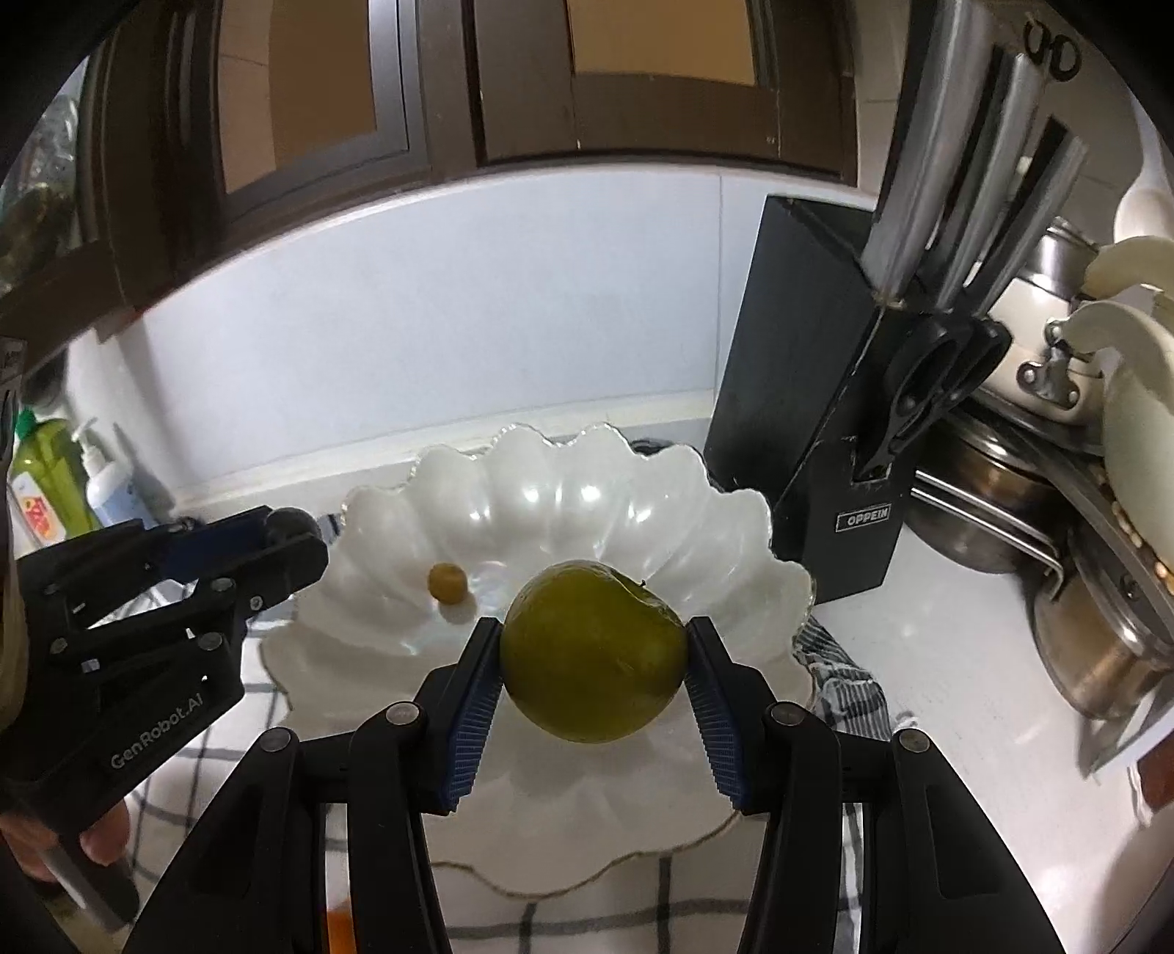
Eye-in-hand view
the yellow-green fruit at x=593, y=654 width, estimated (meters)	0.047
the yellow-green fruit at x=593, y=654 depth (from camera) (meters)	0.099
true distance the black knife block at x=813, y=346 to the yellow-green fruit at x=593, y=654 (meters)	0.169
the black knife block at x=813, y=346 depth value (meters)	0.182
